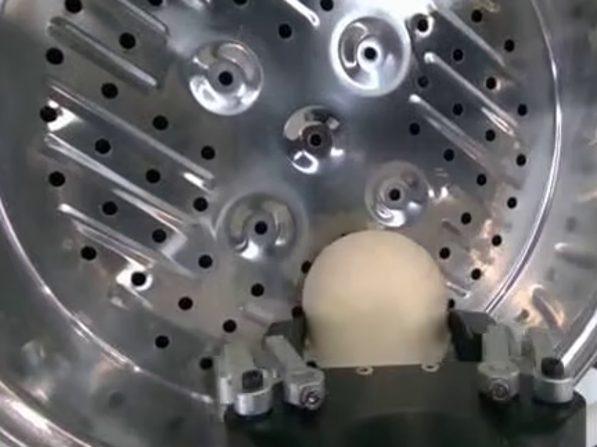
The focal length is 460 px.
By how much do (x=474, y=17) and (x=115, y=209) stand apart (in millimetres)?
206

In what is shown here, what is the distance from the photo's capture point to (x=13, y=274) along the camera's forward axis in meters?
0.204

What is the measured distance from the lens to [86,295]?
0.223 m

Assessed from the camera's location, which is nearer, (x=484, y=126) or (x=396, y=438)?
(x=396, y=438)

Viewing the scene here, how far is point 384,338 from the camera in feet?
0.684

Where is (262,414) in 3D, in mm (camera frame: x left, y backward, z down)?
(11, -144, 59)

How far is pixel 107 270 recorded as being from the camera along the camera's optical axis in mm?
226

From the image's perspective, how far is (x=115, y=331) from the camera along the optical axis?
0.230 m

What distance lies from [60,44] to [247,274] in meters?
0.131

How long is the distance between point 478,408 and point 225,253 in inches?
5.52

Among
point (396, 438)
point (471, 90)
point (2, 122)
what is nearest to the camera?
point (396, 438)

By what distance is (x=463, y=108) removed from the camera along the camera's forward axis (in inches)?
9.25

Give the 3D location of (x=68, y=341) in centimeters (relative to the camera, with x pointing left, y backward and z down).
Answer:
(10.3, -22.1, 5.3)

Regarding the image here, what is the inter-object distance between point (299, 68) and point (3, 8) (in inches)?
4.79

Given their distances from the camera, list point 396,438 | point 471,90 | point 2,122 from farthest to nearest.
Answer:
point 471,90
point 2,122
point 396,438

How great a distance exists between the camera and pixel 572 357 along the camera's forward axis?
185mm

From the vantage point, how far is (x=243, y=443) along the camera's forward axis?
0.441 feet

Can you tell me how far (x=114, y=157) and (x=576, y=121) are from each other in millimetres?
230

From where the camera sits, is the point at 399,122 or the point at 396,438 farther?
the point at 399,122

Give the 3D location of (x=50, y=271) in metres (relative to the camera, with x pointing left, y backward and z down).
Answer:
(0.109, -0.217, 0.021)

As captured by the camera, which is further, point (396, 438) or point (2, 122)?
point (2, 122)

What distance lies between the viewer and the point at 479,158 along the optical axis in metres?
0.240

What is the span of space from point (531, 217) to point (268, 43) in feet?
0.556
